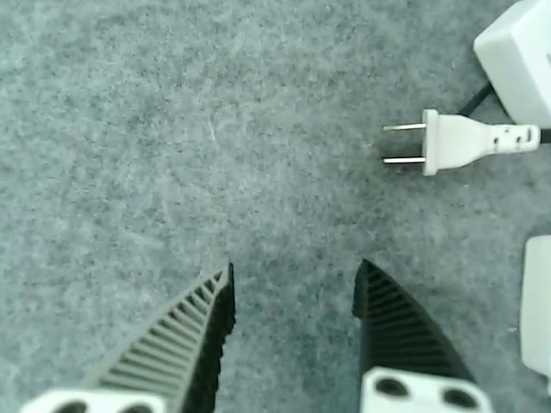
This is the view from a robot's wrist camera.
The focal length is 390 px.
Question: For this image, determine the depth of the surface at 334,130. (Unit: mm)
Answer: roughly 155 mm

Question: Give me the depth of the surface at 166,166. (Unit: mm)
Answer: roughly 149 mm

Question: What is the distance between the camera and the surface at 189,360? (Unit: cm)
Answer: roughly 8.3 cm

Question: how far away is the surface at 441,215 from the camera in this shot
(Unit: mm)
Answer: roughly 153 mm

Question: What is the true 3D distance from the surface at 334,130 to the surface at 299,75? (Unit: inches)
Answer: roughly 1.1 in

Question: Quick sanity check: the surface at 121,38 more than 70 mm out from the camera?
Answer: yes

